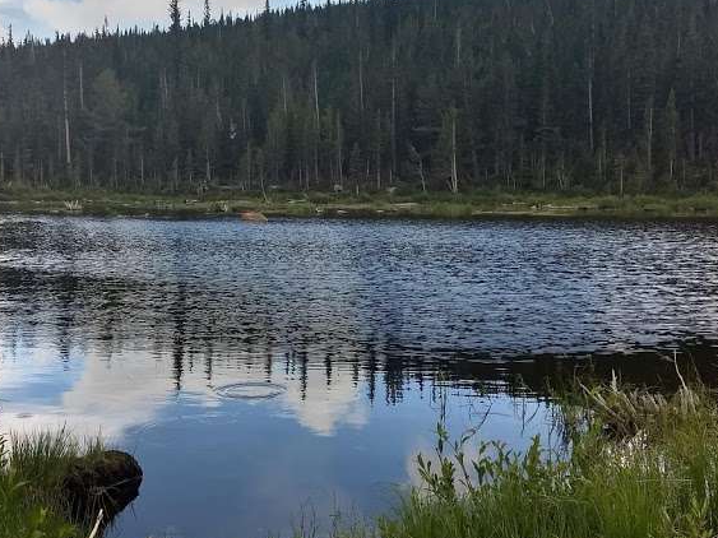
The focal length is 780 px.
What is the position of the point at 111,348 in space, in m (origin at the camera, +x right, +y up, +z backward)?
(-6.45, -2.06, -20.23)

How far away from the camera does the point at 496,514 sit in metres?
6.55

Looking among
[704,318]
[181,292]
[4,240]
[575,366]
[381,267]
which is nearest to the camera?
[575,366]

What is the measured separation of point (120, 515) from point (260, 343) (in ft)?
36.1

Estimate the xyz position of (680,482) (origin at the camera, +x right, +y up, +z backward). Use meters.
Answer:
(2.73, -1.81, -6.92)

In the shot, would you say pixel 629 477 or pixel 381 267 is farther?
pixel 381 267

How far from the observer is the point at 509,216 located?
7897 centimetres

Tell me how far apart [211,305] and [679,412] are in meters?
18.4

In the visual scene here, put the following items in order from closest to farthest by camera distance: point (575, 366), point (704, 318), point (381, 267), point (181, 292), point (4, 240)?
point (575, 366), point (704, 318), point (181, 292), point (381, 267), point (4, 240)

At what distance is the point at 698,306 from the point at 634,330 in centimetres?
489

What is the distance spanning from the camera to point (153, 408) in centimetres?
1502

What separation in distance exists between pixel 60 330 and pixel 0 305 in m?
5.44

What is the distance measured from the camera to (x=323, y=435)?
44.6ft

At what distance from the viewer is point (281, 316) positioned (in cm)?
2509

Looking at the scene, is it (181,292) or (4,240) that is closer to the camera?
(181,292)

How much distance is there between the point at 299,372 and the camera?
1799 cm

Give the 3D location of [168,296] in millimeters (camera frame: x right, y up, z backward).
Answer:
(-7132, -1006, -29059)

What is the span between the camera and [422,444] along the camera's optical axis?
1313 centimetres

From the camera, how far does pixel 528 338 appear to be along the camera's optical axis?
2156cm

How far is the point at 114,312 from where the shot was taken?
25.5 metres

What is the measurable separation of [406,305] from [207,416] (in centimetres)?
1361

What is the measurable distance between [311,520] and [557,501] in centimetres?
421
